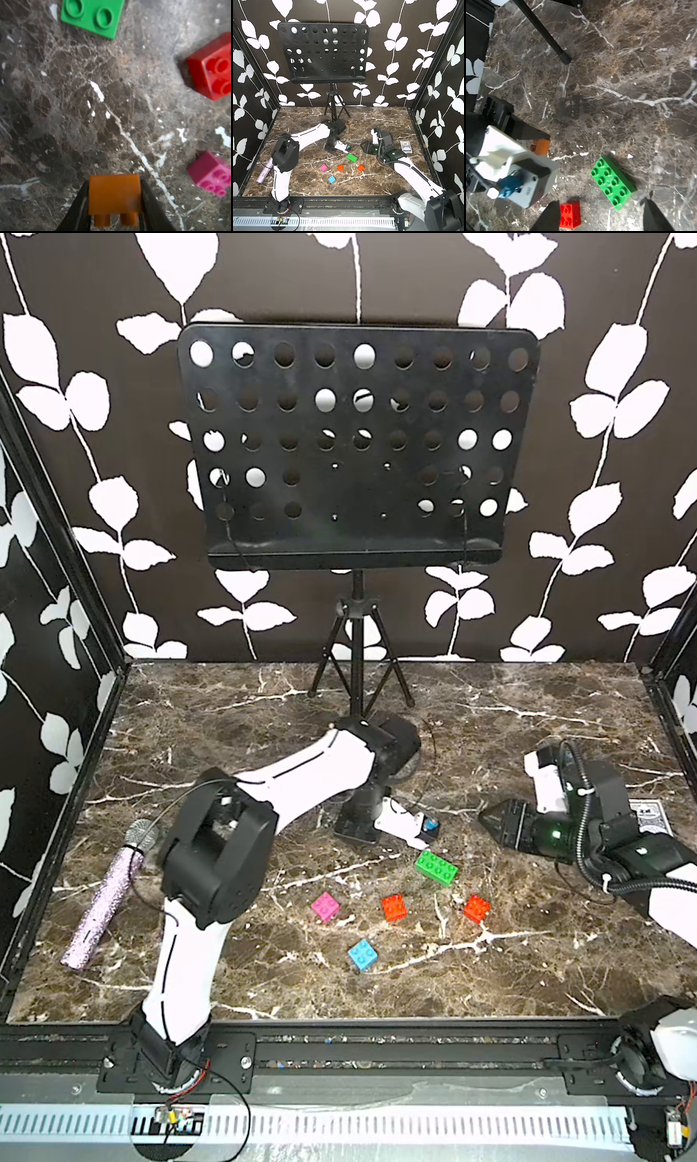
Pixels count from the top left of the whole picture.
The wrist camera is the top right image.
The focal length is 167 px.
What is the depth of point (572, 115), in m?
0.325
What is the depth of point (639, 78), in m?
0.258
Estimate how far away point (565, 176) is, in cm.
30.8
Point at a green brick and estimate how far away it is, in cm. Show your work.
Position in the image: (612, 182)
Edge pixels: (602, 190), (622, 173)
Apparent span = √((622 − 602)² + (190 − 173)²) = 26 px
True span ≈ 3.7 cm
Distance = focal length × true span ÷ apparent span = 167 × 3.7 ÷ 26 = 23.8 cm
